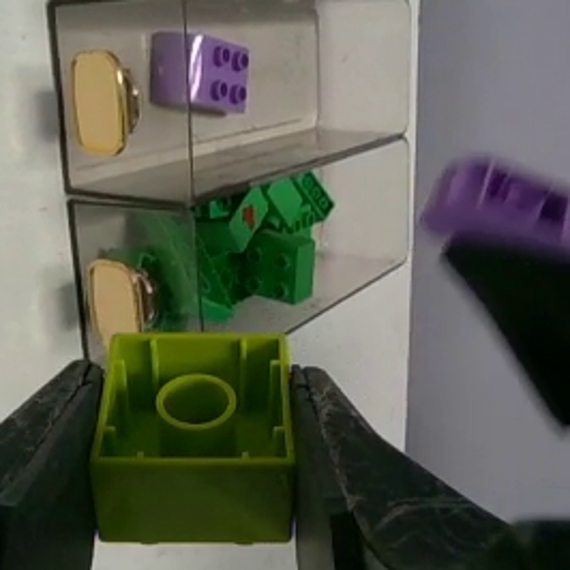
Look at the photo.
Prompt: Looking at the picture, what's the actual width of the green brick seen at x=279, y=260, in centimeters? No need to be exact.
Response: I'd say 4 cm.

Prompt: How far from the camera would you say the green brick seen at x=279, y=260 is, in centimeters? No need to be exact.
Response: Roughly 44 cm from the viewpoint.

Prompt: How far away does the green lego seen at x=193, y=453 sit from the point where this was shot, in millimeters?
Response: It's roughly 140 mm from the lens.

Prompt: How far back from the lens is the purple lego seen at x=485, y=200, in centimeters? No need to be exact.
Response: Maybe 30 cm.

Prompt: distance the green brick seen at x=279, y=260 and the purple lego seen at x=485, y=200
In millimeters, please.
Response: roughly 150 mm

